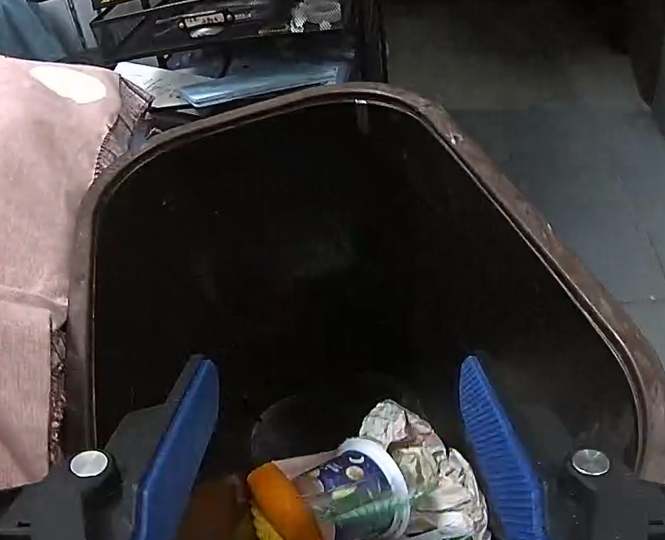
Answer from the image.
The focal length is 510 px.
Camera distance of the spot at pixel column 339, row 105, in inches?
12.2 inches
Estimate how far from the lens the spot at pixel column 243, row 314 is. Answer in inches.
15.8 inches
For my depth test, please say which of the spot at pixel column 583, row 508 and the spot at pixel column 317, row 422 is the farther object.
the spot at pixel column 317, row 422
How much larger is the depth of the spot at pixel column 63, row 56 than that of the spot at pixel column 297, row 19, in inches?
23.2 inches
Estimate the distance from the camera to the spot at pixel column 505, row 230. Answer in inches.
8.8 inches
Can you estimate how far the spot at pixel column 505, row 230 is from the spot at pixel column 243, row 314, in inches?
9.4 inches
